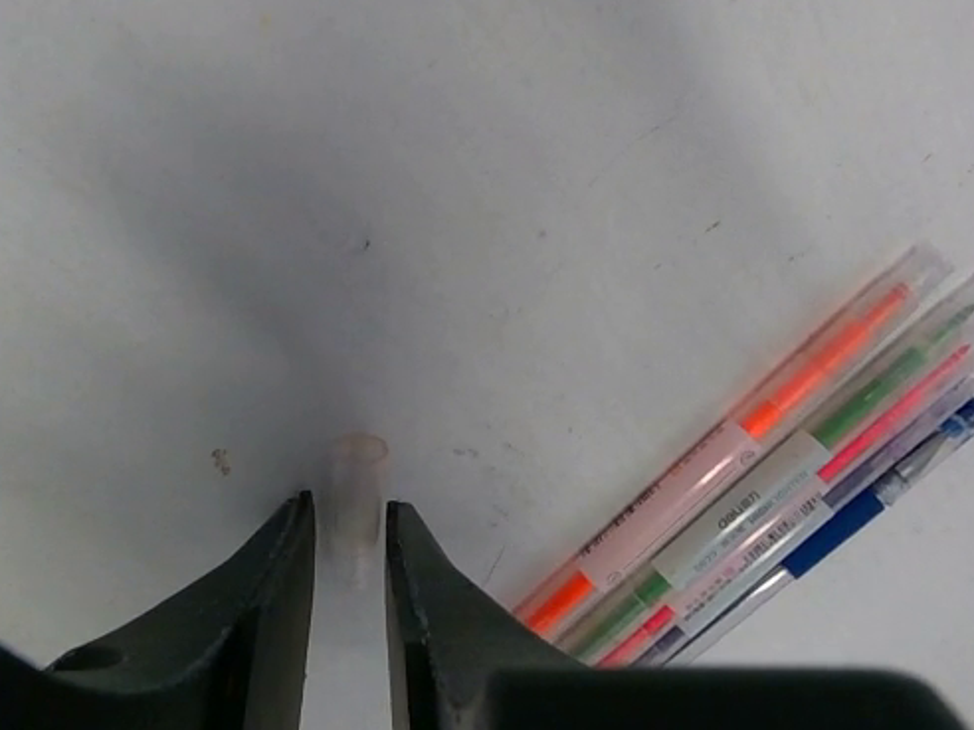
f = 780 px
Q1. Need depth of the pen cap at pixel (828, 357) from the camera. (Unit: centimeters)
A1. 17

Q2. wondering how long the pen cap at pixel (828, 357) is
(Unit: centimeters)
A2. 6

